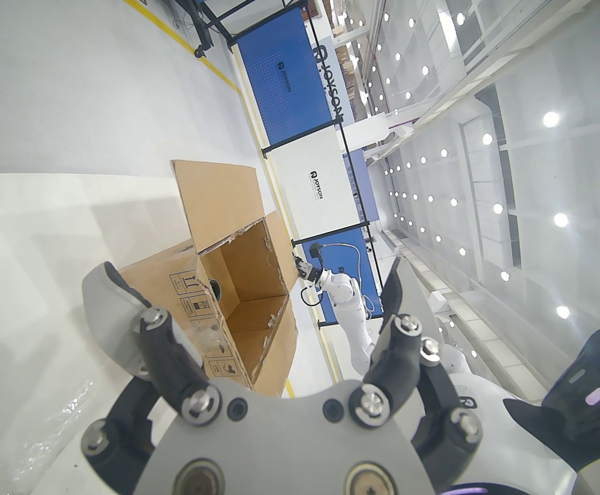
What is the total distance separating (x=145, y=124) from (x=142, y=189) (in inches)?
47.26

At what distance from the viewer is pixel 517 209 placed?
3.959m

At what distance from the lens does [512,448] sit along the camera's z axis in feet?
1.084

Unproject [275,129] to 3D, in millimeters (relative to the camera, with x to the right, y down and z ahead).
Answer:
(-160, -1703, 3104)

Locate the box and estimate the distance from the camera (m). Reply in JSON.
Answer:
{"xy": [215, 197], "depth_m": 0.347}

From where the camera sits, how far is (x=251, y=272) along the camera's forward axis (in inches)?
24.54

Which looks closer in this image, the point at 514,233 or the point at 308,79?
the point at 308,79

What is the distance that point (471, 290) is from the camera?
559.5 cm

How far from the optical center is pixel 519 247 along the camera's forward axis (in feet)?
13.660

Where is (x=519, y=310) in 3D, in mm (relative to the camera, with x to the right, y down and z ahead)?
(4893, 1228, 4393)

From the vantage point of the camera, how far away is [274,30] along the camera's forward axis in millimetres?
2752

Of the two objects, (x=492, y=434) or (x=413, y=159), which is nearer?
(x=492, y=434)

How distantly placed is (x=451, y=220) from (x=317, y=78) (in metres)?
5.200

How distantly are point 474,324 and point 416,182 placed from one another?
13.718ft

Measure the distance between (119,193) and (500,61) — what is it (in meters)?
5.416

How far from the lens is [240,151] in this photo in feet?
8.354

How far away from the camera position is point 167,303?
0.315m

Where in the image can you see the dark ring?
(215,286)
